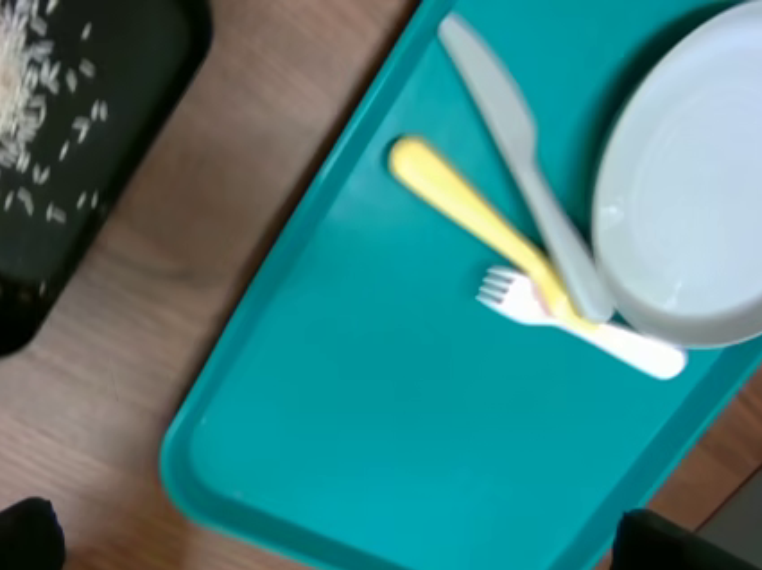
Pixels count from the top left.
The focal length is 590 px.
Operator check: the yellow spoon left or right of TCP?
right
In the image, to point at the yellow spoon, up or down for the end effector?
up
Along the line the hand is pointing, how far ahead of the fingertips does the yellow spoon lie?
220 mm
